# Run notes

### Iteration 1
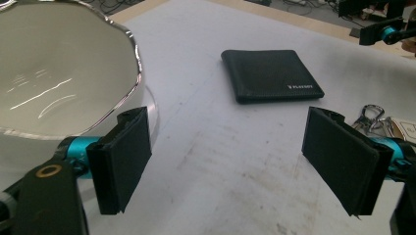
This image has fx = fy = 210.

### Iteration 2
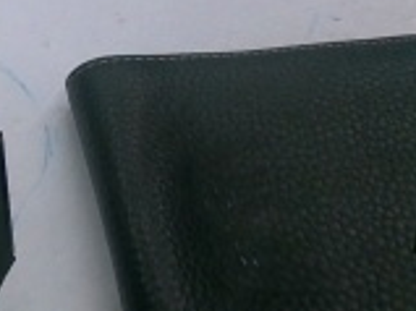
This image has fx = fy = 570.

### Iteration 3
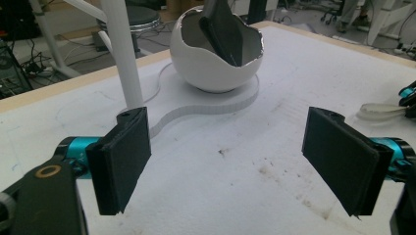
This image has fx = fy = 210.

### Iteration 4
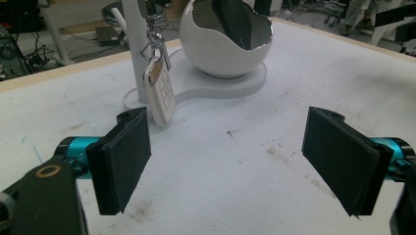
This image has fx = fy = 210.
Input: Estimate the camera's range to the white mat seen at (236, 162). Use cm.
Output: roughly 21.9cm
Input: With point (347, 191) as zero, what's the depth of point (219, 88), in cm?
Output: roughly 22.4cm
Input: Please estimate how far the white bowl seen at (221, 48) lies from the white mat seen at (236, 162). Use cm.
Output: roughly 14.0cm
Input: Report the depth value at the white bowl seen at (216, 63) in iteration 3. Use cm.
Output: roughly 25.9cm
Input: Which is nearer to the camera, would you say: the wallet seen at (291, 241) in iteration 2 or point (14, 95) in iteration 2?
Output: the wallet seen at (291, 241) in iteration 2
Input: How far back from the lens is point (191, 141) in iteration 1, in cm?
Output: roughly 21.6cm
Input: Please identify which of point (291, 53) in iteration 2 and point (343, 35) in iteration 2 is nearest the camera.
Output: point (291, 53) in iteration 2
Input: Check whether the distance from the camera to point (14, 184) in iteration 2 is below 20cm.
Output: yes
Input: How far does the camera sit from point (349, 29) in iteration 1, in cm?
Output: roughly 47.3cm
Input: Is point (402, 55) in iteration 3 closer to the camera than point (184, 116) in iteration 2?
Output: no
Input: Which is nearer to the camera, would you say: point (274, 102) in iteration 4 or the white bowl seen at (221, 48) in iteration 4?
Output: the white bowl seen at (221, 48) in iteration 4
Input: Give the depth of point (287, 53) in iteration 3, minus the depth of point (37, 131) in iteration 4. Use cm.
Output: 25.9cm
